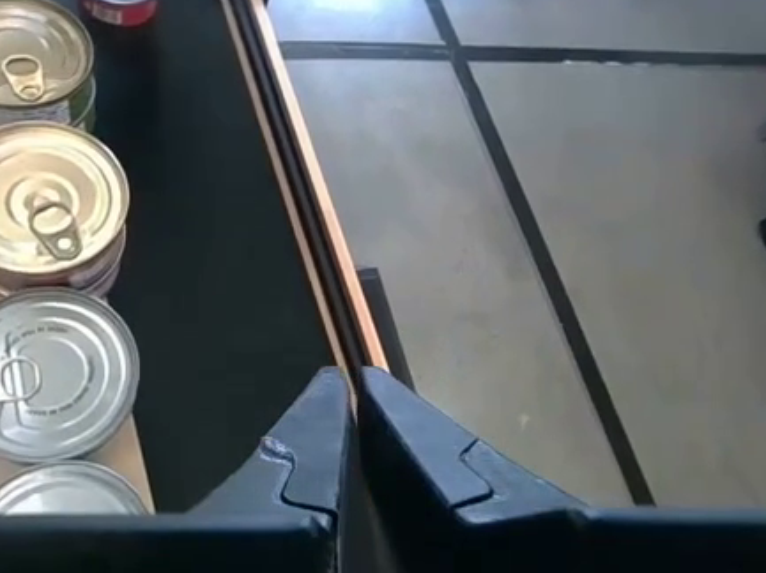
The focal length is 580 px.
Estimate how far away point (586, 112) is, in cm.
210.2
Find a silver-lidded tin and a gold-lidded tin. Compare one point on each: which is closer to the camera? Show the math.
Silver-lidded tin: pixel (46, 354), depth ≈ 28.0 cm
Gold-lidded tin: pixel (15, 52), depth ≈ 34.3 cm
Comparison: 28.0 < 34.3
Answer: silver-lidded tin
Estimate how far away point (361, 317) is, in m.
0.56
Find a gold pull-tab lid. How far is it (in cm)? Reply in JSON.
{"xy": [61, 243], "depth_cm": 28.5}
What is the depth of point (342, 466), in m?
0.07
